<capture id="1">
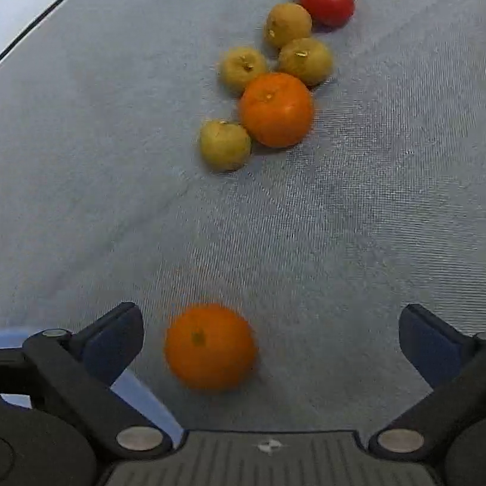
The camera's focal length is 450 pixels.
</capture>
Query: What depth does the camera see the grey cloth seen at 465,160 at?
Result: 198 mm
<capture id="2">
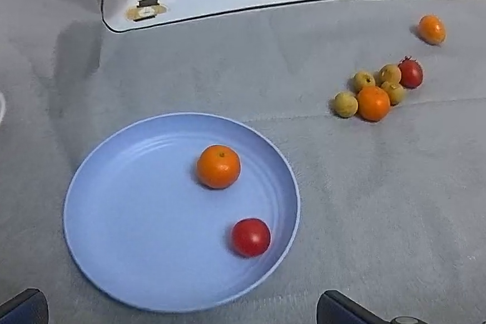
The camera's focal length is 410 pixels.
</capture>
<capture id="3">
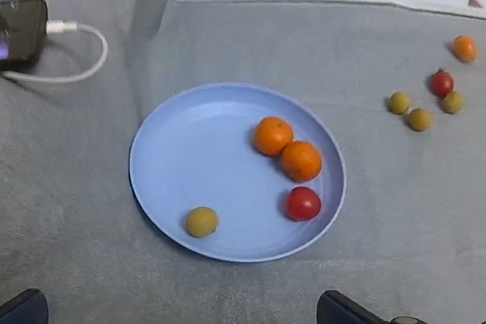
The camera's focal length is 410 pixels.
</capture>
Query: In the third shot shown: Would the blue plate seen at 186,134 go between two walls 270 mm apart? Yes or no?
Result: Yes
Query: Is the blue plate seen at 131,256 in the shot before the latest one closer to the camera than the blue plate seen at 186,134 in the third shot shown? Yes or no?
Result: Yes
